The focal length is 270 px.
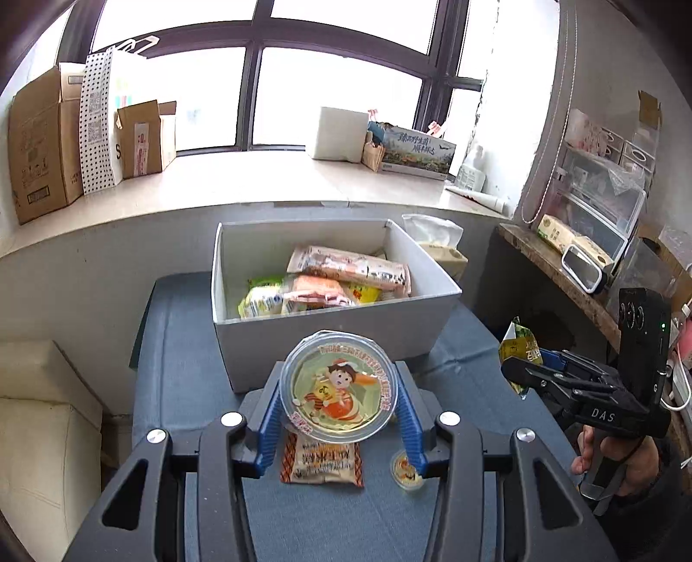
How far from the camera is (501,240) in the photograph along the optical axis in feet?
2.341

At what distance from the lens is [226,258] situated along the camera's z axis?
0.386m

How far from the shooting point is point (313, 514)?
197 mm

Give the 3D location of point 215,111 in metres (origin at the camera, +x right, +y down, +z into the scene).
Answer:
(-0.437, -0.655, 0.674)

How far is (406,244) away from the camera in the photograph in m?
0.417

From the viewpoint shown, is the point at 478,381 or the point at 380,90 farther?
the point at 380,90

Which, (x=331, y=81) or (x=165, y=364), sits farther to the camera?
(x=331, y=81)

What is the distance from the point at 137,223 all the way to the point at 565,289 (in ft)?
2.967

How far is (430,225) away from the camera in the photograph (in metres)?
0.468

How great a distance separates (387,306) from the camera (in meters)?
0.274

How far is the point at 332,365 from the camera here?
105 mm

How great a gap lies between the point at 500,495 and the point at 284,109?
1.062 meters

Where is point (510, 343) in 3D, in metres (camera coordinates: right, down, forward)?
(0.134, 0.035, 0.178)

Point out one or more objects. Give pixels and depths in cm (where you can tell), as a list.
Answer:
- clear jelly cup [338, 387]
- dotted bag [98, 121]
- small jelly cup [405, 470]: 23.6 cm
- white box [288, 344]
- green bag [520, 346]: 17.4 cm
- cream cushion [40, 416]

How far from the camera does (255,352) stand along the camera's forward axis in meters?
0.252

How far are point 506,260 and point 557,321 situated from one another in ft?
2.114

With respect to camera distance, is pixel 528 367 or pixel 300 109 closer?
pixel 528 367

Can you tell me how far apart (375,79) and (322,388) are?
113.5cm
